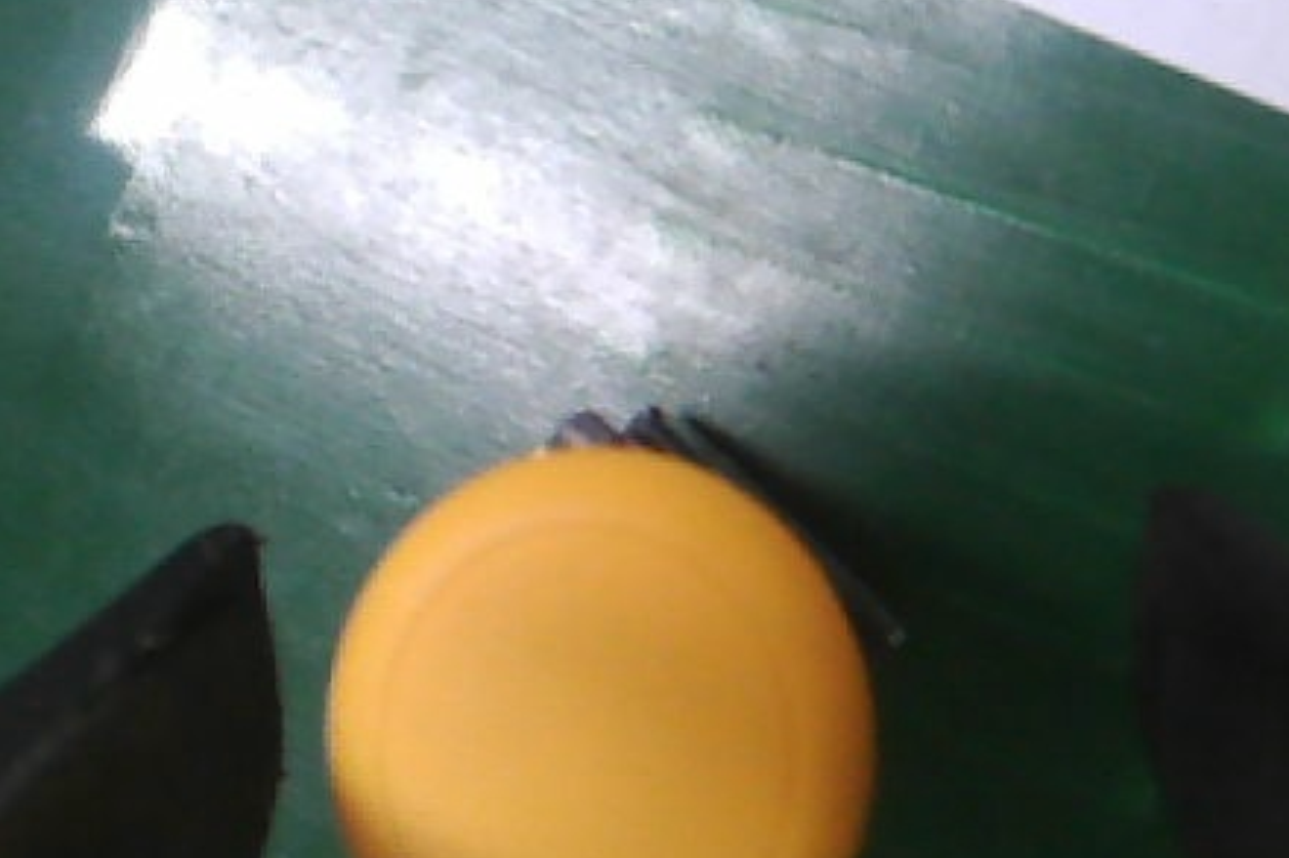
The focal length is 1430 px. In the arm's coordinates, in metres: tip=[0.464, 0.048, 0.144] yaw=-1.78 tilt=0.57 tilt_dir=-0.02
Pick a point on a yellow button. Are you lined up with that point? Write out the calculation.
Yellow button: at (602, 707)
Spot straight below the gripper: (714, 619)
Gap right in the picture ≈ -0.006 m
Gap up in the picture ≈ -0.004 m
Picture right, in the arm's axes = (cos(yaw), sin(yaw)) = (cos(-1.78), sin(-1.78)) = (-0.208, -0.978)
Picture up, in the arm's axes = (-sin(yaw), cos(yaw)) = (0.978, -0.208)
Move = gap right × picture right + gap up × picture up = -0.006 × (-0.208, -0.978) + (-0.004) × (0.978, -0.208) = (-0.003, 0.007) m
Target = tip + move = (0.464, 0.048) + (-0.003, 0.007) = (0.461, 0.055) m
Length of the move = √((-0.003)² + 0.007²) = 0.008 m
Lined up (within 0.02 m)? 0.008 < 0.02, so yes
